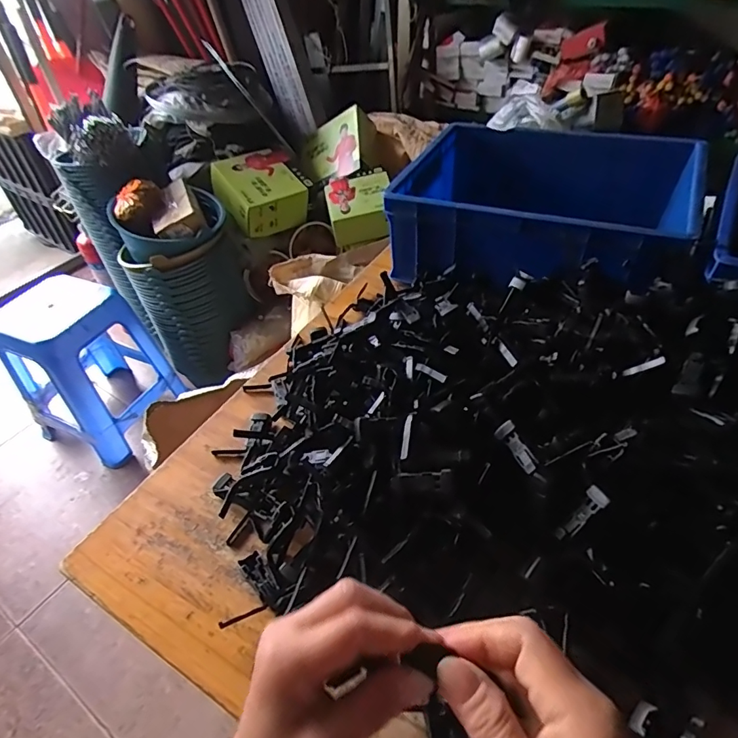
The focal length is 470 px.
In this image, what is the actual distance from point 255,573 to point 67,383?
3.526ft

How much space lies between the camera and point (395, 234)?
0.636 meters

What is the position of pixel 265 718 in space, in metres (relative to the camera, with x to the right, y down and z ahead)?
(-0.046, 0.154, 0.196)

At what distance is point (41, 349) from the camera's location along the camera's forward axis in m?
1.109

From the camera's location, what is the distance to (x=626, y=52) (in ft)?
5.127

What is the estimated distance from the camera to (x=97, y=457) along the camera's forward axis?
1336 millimetres

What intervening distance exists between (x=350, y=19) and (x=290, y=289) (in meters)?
1.561

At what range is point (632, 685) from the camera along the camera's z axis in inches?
11.73

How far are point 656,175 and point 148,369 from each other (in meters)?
1.556

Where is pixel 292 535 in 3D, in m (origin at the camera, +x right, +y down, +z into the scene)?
(-0.065, 0.141, 0.386)

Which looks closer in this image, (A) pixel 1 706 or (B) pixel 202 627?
(B) pixel 202 627

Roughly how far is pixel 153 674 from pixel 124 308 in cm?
89.6

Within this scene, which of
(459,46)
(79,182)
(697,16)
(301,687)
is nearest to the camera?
(301,687)

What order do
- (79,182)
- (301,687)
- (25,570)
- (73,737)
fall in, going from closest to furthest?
(301,687) < (73,737) < (25,570) < (79,182)

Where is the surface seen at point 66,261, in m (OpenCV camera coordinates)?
(-1.341, -0.469, 2.048)

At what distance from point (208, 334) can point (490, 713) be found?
129.1 centimetres

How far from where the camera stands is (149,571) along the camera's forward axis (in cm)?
37.9

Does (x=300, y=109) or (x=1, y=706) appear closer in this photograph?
(x=1, y=706)

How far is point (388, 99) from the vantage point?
76.02 inches

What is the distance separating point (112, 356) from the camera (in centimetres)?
160.0

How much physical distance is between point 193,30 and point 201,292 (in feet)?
4.329

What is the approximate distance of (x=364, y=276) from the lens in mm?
687

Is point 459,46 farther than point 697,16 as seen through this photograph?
Yes
